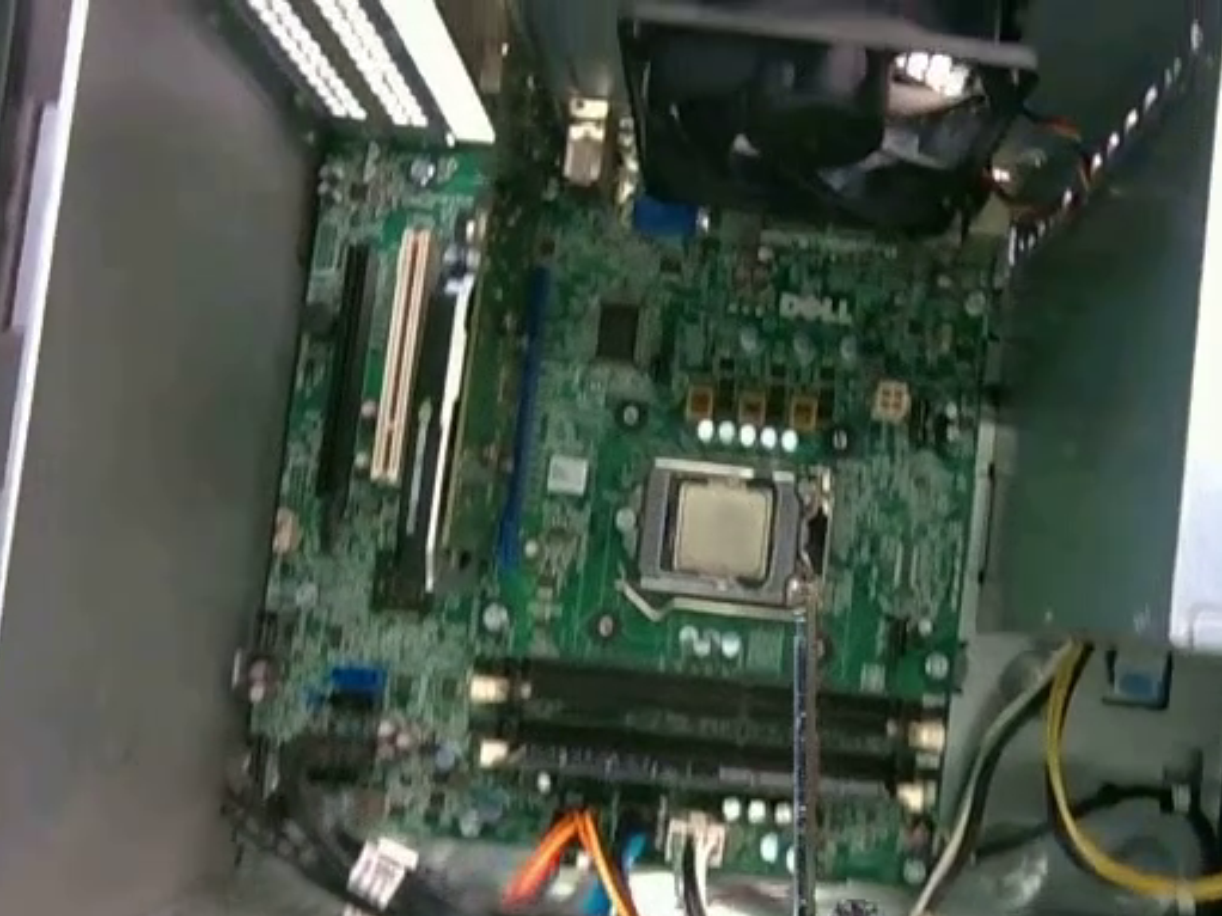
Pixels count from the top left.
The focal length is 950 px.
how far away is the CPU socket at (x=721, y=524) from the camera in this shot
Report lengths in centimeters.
33.2 cm

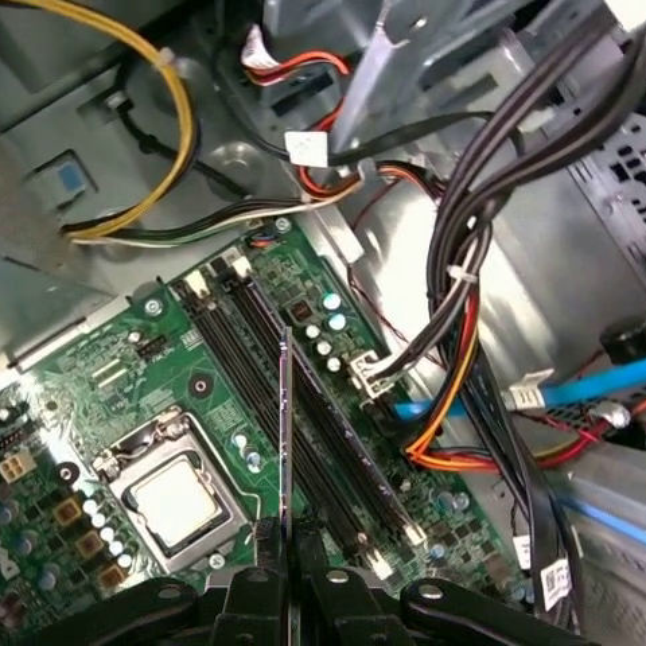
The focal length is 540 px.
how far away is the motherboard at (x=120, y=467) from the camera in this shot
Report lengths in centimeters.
24.7 cm

